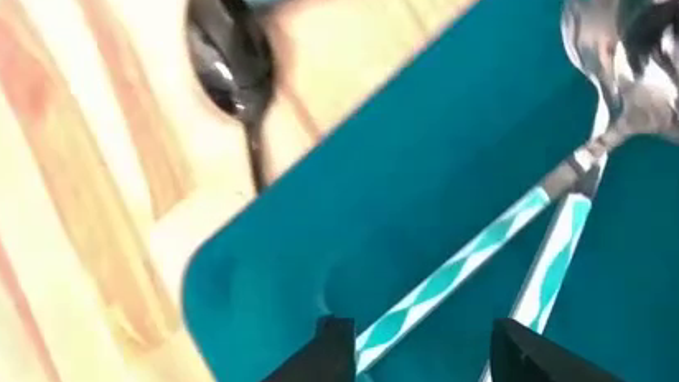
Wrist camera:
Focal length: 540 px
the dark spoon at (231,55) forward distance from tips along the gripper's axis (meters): 0.124
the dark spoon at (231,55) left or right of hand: left
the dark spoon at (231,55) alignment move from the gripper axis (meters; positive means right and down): -0.069, -0.056
